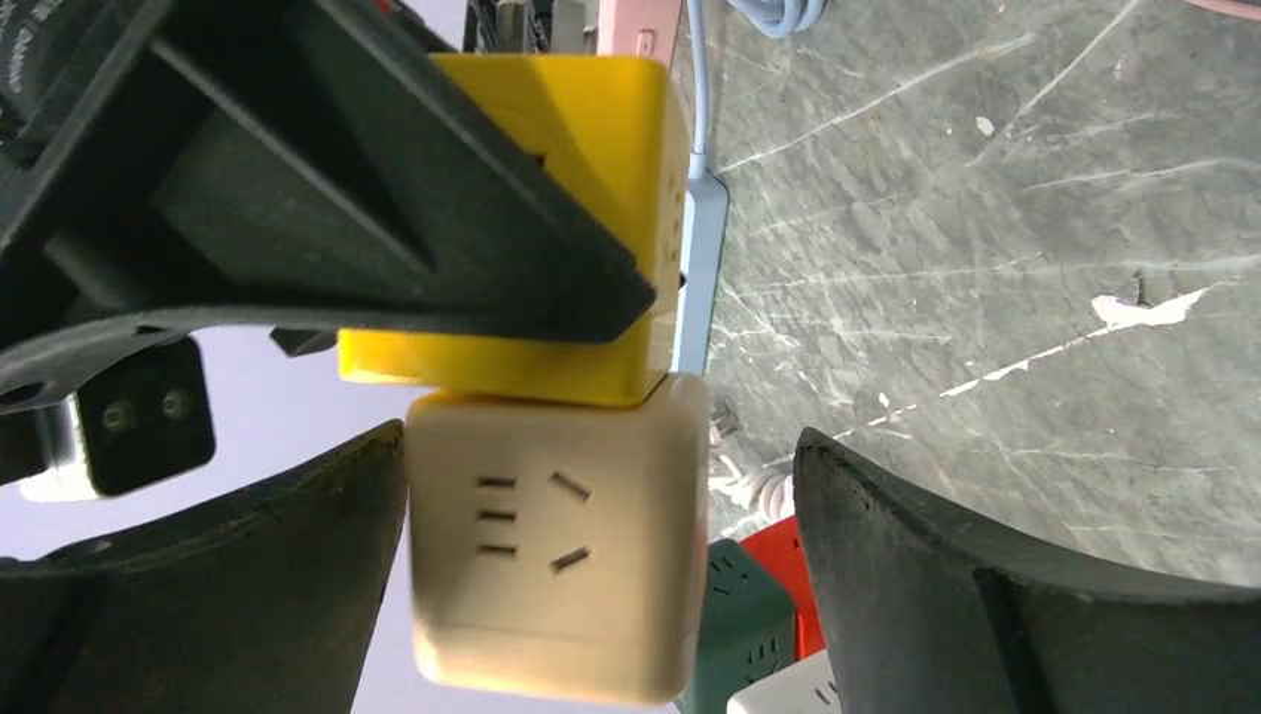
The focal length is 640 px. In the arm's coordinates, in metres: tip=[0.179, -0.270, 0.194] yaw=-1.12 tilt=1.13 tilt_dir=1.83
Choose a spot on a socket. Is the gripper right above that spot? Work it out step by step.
Socket: pixel (558, 490)
Going straight down, the gripper lands at: (1112, 263)
Gap right in the picture ≈ 0.024 m, after correcting for the viewing angle (in raw pixels, the point is left of the landing spot)
Gap up in the picture ≈ 0.018 m, after correcting for the viewing angle (in raw pixels, the point is below the landing spot)
Picture right, in the arm's axes = (cos(yaw), sin(yaw)) = (cos(-1.12), sin(-1.12)) = (0.436, -0.900)
Picture up, in the arm's axes = (-sin(yaw), cos(yaw)) = (0.900, 0.436)
Move = gap right * picture right + gap up * picture up = 0.024 * (0.436, -0.900) + 0.018 * (0.900, 0.436) = (0.027, -0.014) m
New position = tip + move = (0.179, -0.270) + (0.027, -0.014) = (0.206, -0.284) m
Length of the move = sqrt(0.027^2 + (-0.014)^2) = 0.030 m
Lined up (within 0.02 m)? 0.030 >= 0.02, so no
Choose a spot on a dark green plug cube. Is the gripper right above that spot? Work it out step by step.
Dark green plug cube: pixel (747, 646)
Going straight down, the gripper lands at: (1112, 263)
Gap right in the picture ≈ -0.001 m
Gap up in the picture ≈ -0.166 m
Picture right, in the arm's axes = (cos(yaw), sin(yaw)) = (cos(-1.12), sin(-1.12)) = (0.436, -0.900)
Picture up, in the arm's axes = (-sin(yaw), cos(yaw)) = (0.900, 0.436)
Move = gap right * picture right + gap up * picture up = -0.001 * (0.436, -0.900) + (-0.166) * (0.900, 0.436) = (-0.150, -0.071) m
New position = tip + move = (0.179, -0.270) + (-0.150, -0.071) = (0.029, -0.341) m
Length of the move = sqrt((-0.150)^2 + (-0.071)^2) = 0.166 m
Lined up (within 0.02 m)? 0.166 >= 0.02, so no
